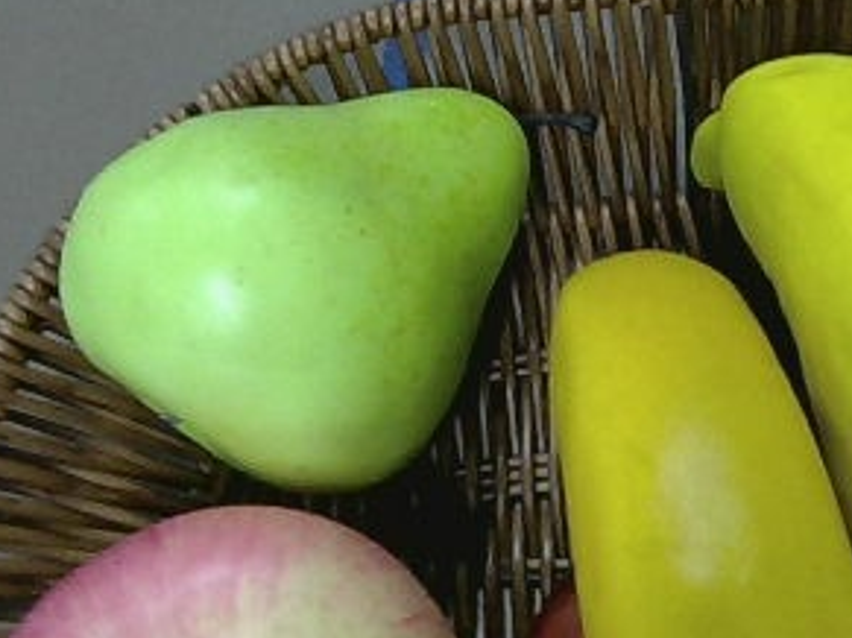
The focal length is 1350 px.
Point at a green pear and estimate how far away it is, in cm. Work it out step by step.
Pixel: (282, 270)
Edge pixels: (93, 184), (477, 326)
Apparent size = √((477 - 93)² + (326 - 184)²) = 409 px
Physical size ≈ 7.2 cm
Depth = focal length × physical size / apparent size = 1350 × 7.2 / 409 = 23.8 cm
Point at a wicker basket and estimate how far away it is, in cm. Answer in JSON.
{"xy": [48, 466], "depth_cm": 26.9}
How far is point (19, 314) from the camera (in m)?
0.265
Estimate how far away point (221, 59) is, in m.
0.325
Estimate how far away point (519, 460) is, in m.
0.281
